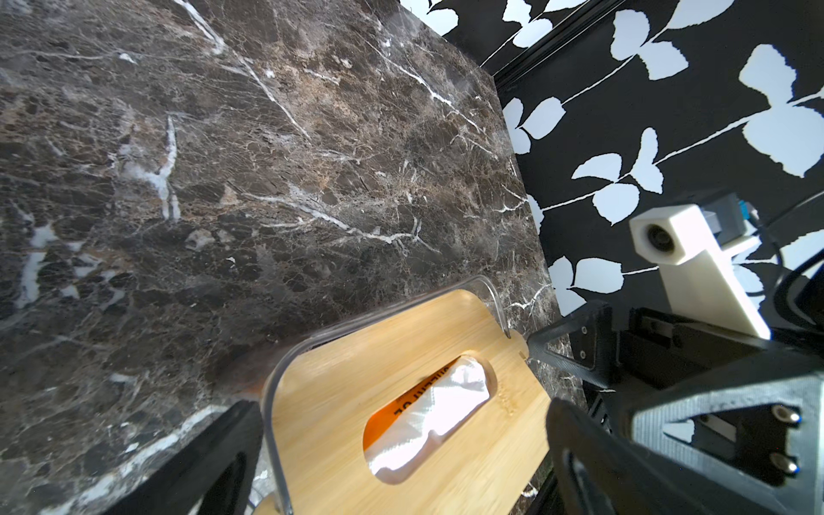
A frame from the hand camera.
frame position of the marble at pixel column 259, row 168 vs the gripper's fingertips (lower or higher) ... higher
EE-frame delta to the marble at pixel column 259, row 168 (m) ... 0.118 to the left, 0.037 up and 0.175 forward
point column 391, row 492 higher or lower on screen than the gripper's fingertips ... lower
